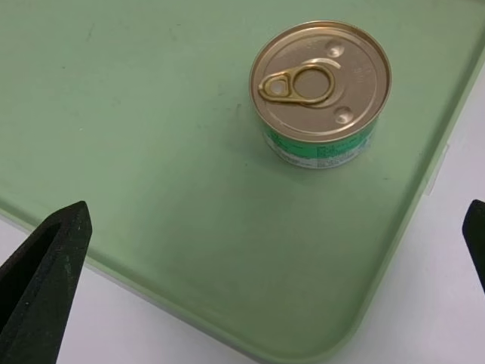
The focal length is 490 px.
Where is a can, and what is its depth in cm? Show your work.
Position in the image: (321, 66)
Edges: (301, 24), (346, 161)
Span in pixels = sqrt((346 - 301)^2 + (161 - 24)^2) = 144 px
True span ≈ 7.1 cm
Distance from the camera = focal length * true span / span in pixels = 490 * 7.1 / 144 = 24.2 cm
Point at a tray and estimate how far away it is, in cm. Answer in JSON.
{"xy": [39, 78], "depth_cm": 30.2}
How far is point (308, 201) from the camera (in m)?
0.253
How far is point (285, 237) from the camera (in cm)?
25.1
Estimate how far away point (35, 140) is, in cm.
29.0
